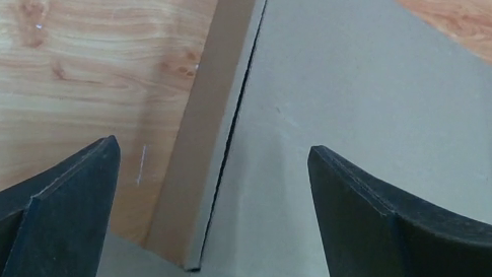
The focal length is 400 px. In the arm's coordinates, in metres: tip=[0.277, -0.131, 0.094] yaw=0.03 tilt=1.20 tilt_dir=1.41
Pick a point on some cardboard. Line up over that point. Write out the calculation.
Cardboard: at (314, 59)
Going straight down, the gripper lands at: (146, 169)
Gap right in the image ~ 0.067 m
Gap up in the image ~ 0.056 m
Image right, in the arm's axes = (cos(yaw), sin(yaw)) = (cos(0.03), sin(0.03)) = (1.000, 0.030)
Image up, in the arm's axes = (-sin(yaw), cos(yaw)) = (-0.030, 1.000)
Move = gap right * image right + gap up * image up = 0.067 * (1.000, 0.030) + 0.056 * (-0.030, 1.000) = (0.065, 0.058) m
New position = tip + move = (0.277, -0.131) + (0.065, 0.058) = (0.342, -0.073) m
Distance to move = sqrt(0.065**2 + 0.058**2) = 0.087 m
Lined up before moving (within 0.02 m)? 0.087 >= 0.02, so no
